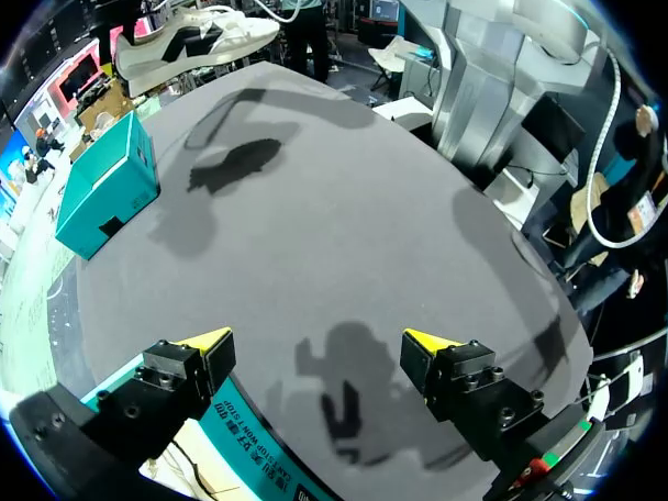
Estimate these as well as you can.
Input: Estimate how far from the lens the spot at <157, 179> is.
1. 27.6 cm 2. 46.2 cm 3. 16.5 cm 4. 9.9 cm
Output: 2.
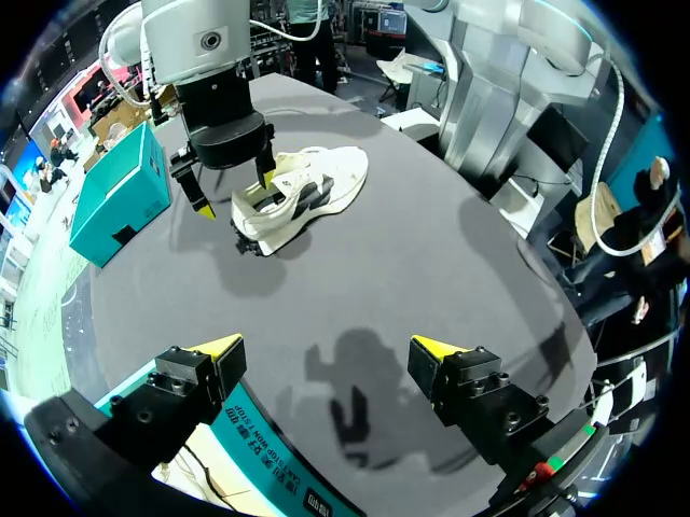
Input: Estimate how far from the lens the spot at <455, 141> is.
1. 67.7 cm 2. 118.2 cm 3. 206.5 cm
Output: 1.
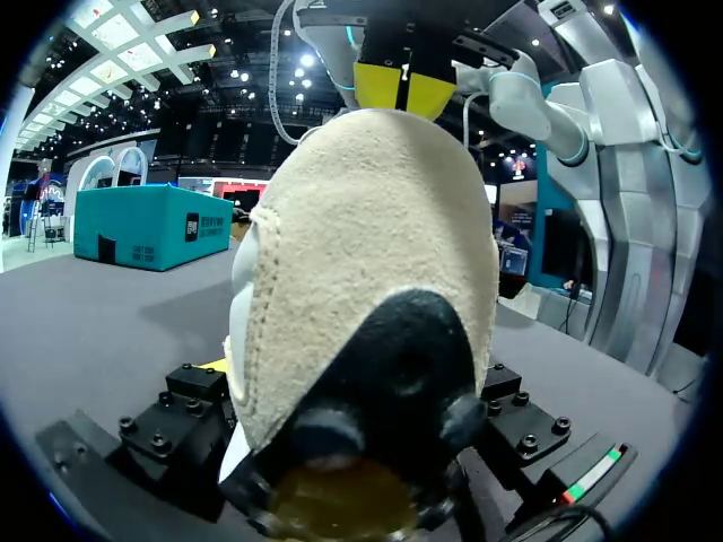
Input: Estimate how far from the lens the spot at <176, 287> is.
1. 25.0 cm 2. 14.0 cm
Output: 1.
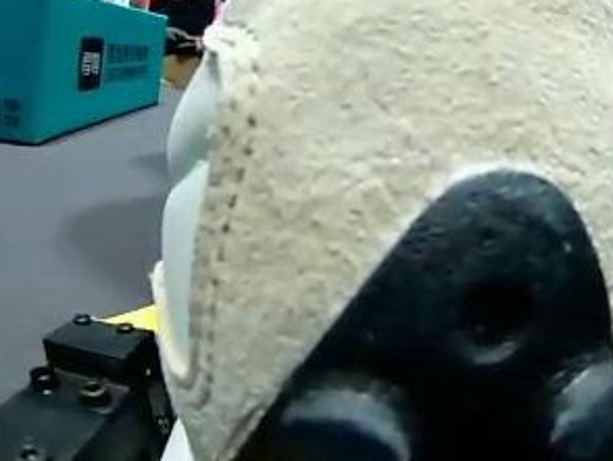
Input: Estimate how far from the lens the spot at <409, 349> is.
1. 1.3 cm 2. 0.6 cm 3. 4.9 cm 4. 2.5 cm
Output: 3.
